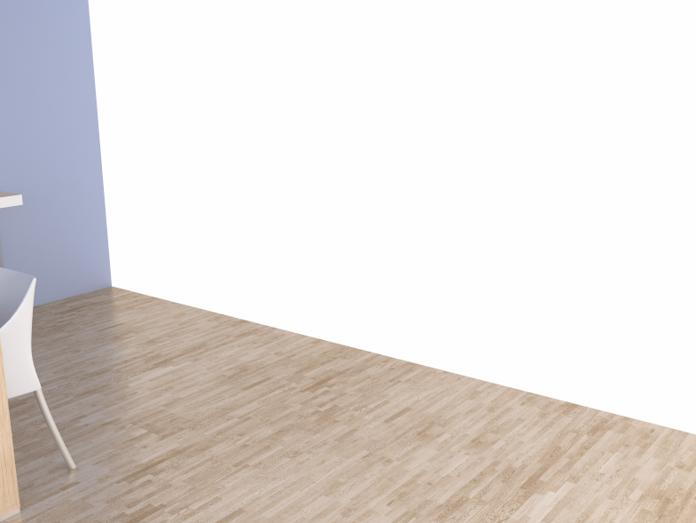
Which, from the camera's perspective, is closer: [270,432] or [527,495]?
[527,495]

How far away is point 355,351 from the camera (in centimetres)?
441

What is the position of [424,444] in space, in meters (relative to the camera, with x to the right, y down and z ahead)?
(0.32, 0.76, 3.31)

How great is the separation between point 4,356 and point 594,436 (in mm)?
2384

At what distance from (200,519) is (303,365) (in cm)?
149

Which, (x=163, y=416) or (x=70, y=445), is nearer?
(x=70, y=445)

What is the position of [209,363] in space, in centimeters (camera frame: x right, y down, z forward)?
(-75, 55, 426)

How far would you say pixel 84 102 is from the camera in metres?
5.44

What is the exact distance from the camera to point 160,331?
479 cm

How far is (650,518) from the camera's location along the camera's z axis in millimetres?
2751

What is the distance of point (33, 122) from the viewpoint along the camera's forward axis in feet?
16.9

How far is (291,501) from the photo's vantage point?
2893 mm

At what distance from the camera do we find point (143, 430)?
11.4 feet

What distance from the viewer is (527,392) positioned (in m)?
3.81

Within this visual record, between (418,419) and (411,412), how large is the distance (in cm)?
8

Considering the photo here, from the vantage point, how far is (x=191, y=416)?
3.61 metres

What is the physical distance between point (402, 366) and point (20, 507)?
200 centimetres

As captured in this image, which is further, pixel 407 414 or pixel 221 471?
pixel 407 414

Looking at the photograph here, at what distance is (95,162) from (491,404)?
3.39 m

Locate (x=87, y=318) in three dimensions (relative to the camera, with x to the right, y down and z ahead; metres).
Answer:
(-1.68, 0.37, 5.08)

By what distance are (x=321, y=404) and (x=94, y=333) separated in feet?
5.85

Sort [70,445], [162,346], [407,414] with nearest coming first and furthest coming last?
1. [70,445]
2. [407,414]
3. [162,346]

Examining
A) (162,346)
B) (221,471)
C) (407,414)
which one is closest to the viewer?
(221,471)
